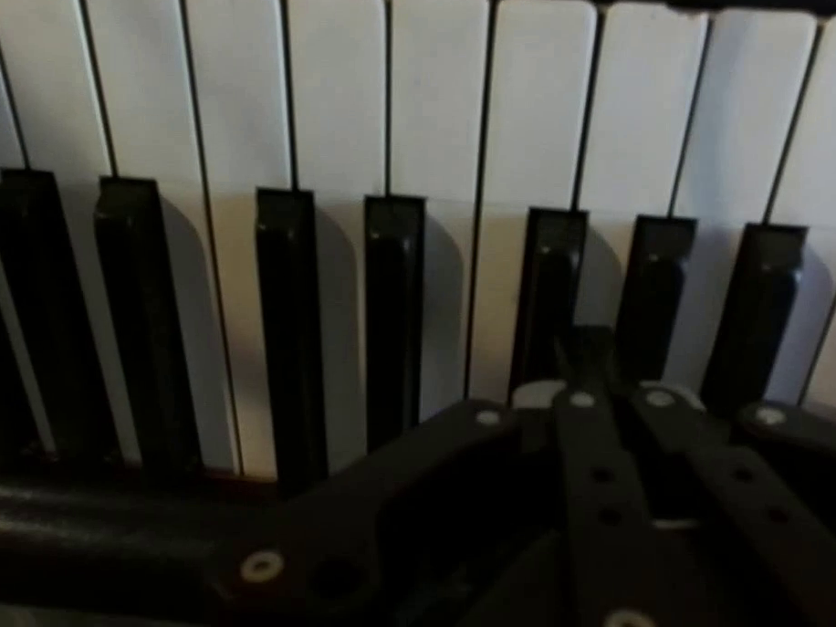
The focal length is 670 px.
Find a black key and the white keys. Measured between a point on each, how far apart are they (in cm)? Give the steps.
Black key: at (551, 270), depth ~ 16.7 cm
White keys: at (538, 99), depth ~ 15.6 cm
Offset across the image ~ 4.0 cm
Depth offset = 16.7 - 15.6 = 1.1 cm
Straight-line distance = sqrt(offset across the image**2 + depth offset**2) = sqrt(4.0**2 + 1.1**2) = 4.1 cm
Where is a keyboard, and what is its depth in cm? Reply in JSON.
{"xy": [434, 151], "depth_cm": 16.4}
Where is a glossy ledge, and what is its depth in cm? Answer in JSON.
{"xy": [33, 517], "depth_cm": 20.1}
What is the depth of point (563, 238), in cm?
16.6
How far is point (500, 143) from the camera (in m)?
0.162
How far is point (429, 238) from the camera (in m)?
0.175
